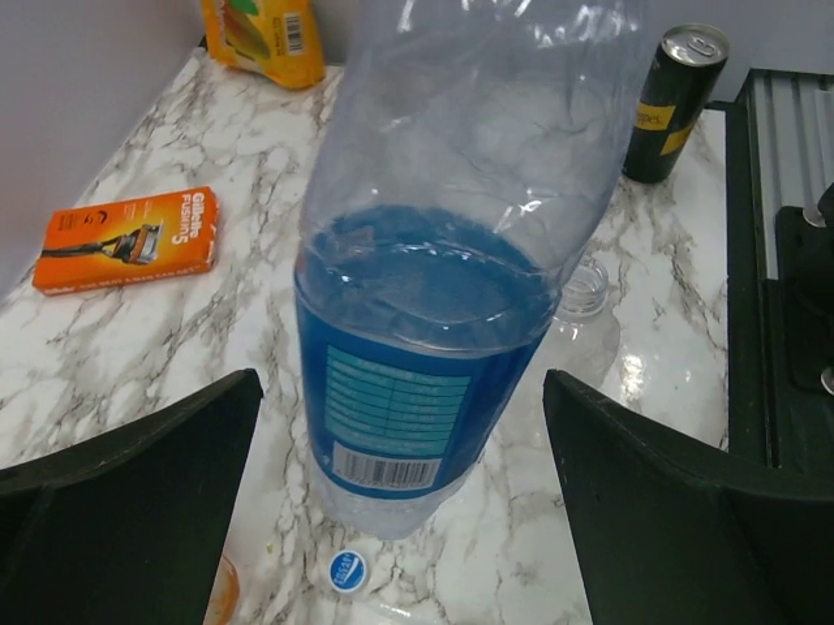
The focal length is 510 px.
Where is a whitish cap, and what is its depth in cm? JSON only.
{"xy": [347, 570], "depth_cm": 36.6}
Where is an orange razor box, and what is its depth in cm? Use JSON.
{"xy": [128, 240], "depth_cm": 52.8}
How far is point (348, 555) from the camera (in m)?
0.372
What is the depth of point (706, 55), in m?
0.430
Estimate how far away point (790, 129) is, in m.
0.567
